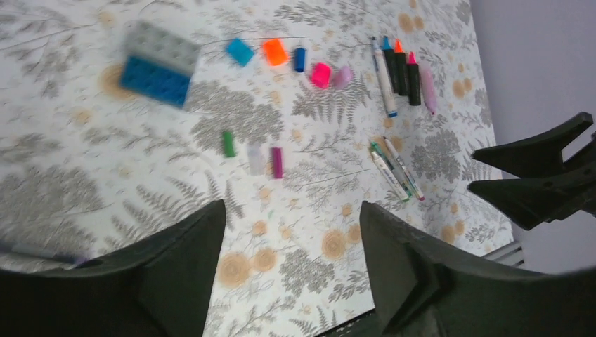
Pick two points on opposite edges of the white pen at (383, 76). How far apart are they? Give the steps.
Real size ≈ 13.9 cm
Edge pixels: (373, 36), (393, 116)
Apparent size = √((393 − 373)² + (116 − 36)²) = 82 px
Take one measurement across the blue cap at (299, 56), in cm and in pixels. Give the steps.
Real size ≈ 3.5 cm
Edge pixels: (299, 48), (299, 72)
Apparent size = 72 − 48 = 24 px
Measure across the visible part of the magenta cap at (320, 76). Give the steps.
Real size ≈ 3.4 cm
Edge pixels: (317, 86), (325, 64)
Apparent size = √((325 − 317)² + (86 − 64)²) = 23 px
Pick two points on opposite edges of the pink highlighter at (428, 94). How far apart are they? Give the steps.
Real size ≈ 9.8 cm
Edge pixels: (423, 62), (432, 114)
Apparent size = √((432 − 423)² + (114 − 62)²) = 53 px
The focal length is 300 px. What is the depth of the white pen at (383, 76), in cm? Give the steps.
Depth = focal length × real size / apparent size = 300 × 13.9 / 82 = 50.9 cm
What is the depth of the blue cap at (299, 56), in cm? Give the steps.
Depth = focal length × real size / apparent size = 300 × 3.5 / 24 = 43.8 cm
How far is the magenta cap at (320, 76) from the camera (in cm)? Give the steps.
Depth = focal length × real size / apparent size = 300 × 3.4 / 23 = 44.3 cm
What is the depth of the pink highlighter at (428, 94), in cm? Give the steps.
Depth = focal length × real size / apparent size = 300 × 9.8 / 53 = 55.5 cm
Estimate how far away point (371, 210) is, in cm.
13.8
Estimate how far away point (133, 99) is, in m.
0.32
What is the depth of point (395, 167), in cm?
50.4
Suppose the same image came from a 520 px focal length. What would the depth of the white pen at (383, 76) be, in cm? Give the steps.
Depth = focal length × real size / apparent size = 520 × 13.9 / 82 = 88.1 cm
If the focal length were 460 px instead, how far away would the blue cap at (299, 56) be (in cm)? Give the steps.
Depth = focal length × real size / apparent size = 460 × 3.5 / 24 = 67.1 cm
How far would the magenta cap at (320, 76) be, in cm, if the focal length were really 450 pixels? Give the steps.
Depth = focal length × real size / apparent size = 450 × 3.4 / 23 = 66.5 cm
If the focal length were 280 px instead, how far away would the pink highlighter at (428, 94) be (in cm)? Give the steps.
Depth = focal length × real size / apparent size = 280 × 9.8 / 53 = 51.8 cm
